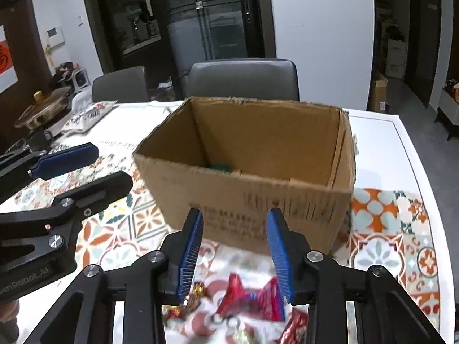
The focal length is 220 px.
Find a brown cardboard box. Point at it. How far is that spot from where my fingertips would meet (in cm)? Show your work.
Where the fingertips would meet: at (236, 216), depth ≈ 12.9 cm
Brown cardboard box: at (290, 157), depth ≈ 33.2 cm
Ahead = object depth − fingertip depth = 33.2 − 12.9 = 20.3 cm
Right of the fingertips ≈ 8.3 cm
Down from the fingertips ≈ -3.2 cm
Total distance = √(ahead² + right² + down²) = √(20.3² + 8.3² + (-3.2)²) = 22.2 cm
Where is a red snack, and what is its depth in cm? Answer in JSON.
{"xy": [264, 304], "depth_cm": 20.0}
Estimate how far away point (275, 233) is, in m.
0.101
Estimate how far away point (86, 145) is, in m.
0.146
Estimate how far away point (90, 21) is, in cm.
137.4
